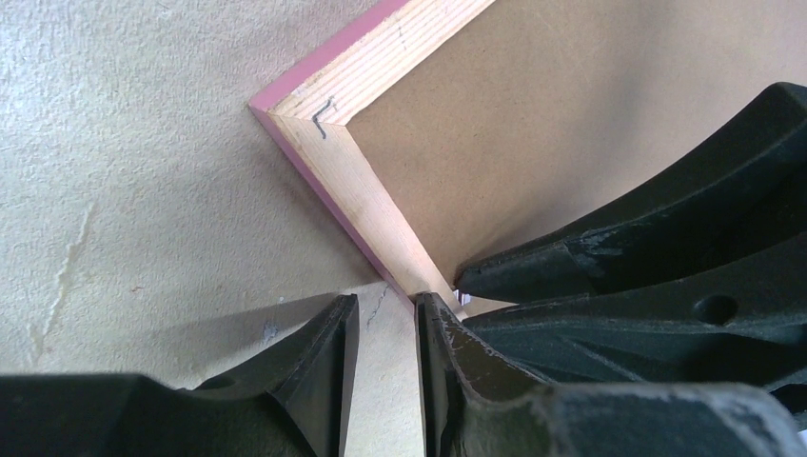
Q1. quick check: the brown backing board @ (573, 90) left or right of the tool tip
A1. right

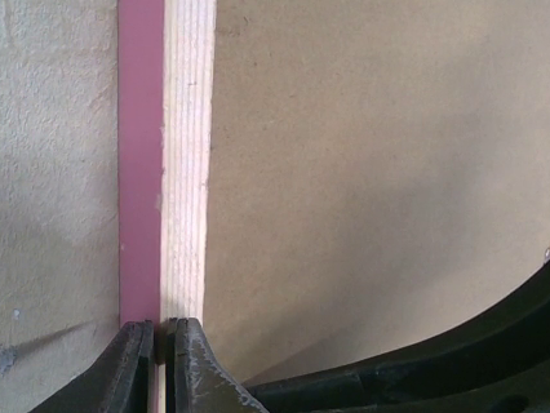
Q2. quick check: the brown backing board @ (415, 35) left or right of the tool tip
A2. right

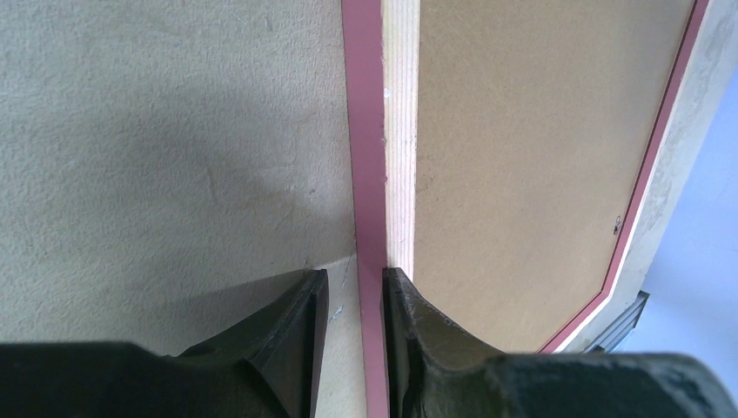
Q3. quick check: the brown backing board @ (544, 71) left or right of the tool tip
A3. right

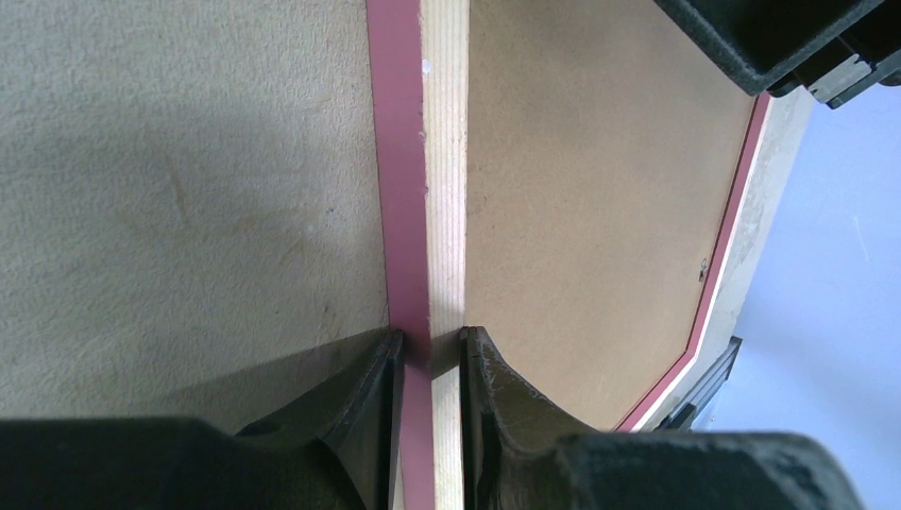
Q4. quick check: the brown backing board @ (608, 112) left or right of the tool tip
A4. right

